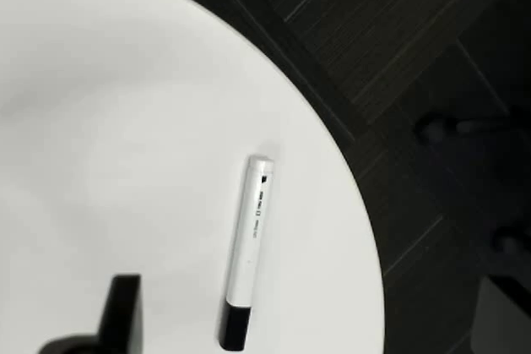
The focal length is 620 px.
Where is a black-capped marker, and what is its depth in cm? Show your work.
Location: (248, 247)
Opposite edges: (229, 351), (260, 155)
Span in pixels = √((260 − 229)² + (351 − 155)²) = 198 px
Actual span ≈ 14.1 cm
Depth = focal length × actual span ÷ span in pixels = 620 × 14.1 ÷ 198 = 44.2 cm
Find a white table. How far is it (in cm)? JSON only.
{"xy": [25, 193], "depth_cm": 39.8}
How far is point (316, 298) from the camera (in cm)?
46.6
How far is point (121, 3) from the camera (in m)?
0.38
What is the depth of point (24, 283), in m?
0.41
